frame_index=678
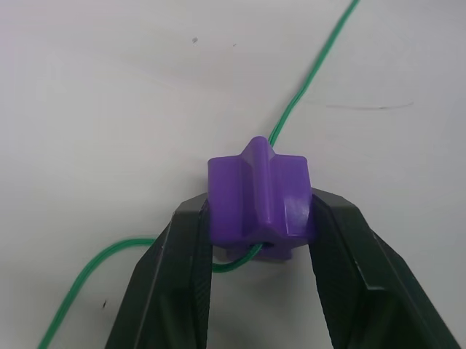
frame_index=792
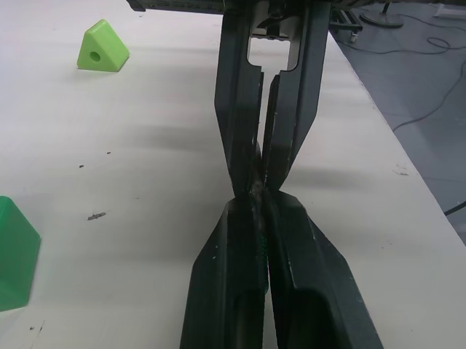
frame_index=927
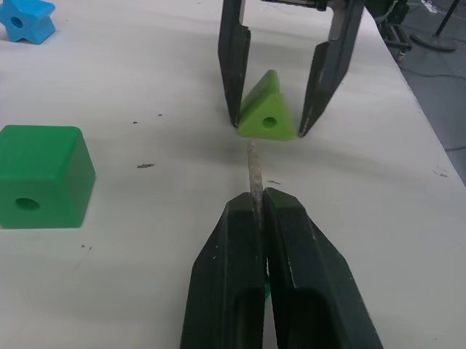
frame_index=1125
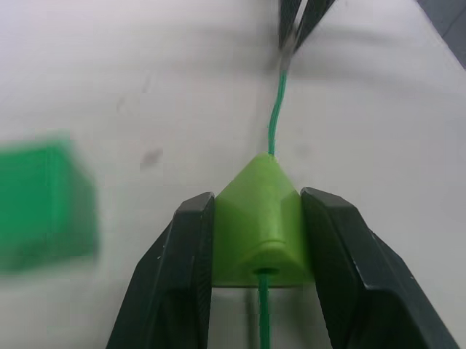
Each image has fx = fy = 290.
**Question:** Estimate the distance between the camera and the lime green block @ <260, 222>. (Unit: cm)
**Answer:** 7.3 cm

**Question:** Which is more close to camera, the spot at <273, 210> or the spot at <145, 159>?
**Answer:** the spot at <273, 210>

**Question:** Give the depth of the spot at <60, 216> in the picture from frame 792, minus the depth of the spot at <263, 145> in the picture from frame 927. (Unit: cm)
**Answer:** -3.2 cm

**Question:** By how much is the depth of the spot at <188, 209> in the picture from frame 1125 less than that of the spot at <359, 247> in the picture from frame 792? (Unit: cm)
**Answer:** 4.2 cm

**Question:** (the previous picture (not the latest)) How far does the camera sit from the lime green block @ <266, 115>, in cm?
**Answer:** 15.2 cm

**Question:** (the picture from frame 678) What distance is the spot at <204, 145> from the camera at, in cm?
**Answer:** 11.6 cm

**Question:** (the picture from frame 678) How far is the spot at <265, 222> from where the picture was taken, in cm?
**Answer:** 7.2 cm

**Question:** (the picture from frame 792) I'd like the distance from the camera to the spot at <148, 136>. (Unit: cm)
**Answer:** 16.7 cm

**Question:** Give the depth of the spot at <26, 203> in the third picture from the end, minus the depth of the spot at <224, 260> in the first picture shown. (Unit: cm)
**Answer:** 3.3 cm

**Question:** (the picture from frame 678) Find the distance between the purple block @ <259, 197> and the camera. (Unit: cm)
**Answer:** 7.6 cm

